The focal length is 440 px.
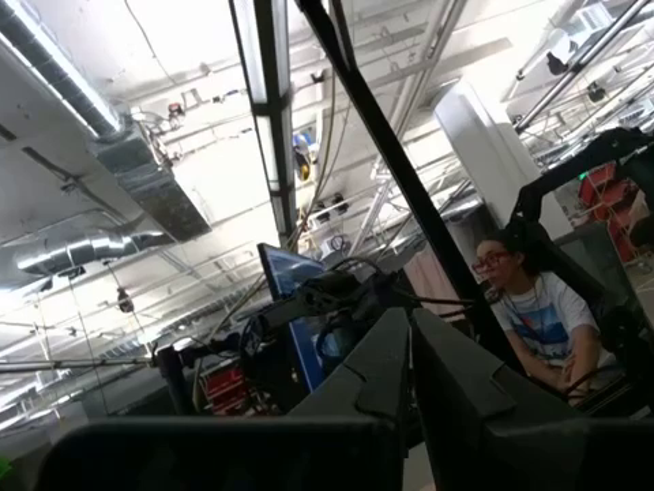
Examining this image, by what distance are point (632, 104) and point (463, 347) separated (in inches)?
209.18

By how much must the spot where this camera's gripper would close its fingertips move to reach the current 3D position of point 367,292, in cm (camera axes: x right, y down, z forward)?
(3.5, 4.4, 49.5)

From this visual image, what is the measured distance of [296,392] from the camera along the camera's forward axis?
30.92 inches

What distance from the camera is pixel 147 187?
2972mm

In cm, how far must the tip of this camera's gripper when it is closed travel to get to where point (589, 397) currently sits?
82.0

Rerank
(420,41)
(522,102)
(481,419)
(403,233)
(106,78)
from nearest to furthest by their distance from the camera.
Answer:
(481,419), (106,78), (420,41), (522,102), (403,233)

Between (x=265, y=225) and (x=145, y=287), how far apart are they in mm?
1467

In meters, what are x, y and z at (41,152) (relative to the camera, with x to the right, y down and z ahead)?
(-1.710, -0.562, 2.818)

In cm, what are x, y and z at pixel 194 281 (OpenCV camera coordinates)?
(-148.0, 40.9, 512.3)

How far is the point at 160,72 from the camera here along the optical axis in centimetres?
255.3

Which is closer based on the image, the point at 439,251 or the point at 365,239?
the point at 439,251

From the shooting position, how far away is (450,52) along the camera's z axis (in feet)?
11.48

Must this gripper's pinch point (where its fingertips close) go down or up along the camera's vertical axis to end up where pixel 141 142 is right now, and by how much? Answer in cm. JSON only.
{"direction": "up", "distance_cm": 60.0}

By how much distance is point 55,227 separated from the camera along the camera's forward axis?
347.8 centimetres

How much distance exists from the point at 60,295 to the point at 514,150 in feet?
14.11

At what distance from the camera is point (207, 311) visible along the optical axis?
202.08 inches

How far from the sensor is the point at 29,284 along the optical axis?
3440 mm

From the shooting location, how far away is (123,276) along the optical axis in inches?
177.30

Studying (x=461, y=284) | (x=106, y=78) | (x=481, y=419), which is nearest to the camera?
(x=481, y=419)

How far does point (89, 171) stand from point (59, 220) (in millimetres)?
606

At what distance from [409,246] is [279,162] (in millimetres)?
2563

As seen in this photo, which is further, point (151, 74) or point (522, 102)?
point (522, 102)

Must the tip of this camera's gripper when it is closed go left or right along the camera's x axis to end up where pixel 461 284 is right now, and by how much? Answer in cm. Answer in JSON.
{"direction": "right", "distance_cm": 20.5}

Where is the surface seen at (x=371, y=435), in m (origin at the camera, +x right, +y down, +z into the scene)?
(0.004, 0.015, 0.035)

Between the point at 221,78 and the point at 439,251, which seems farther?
the point at 221,78

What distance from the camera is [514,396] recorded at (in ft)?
0.20

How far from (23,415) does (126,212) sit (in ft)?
7.79
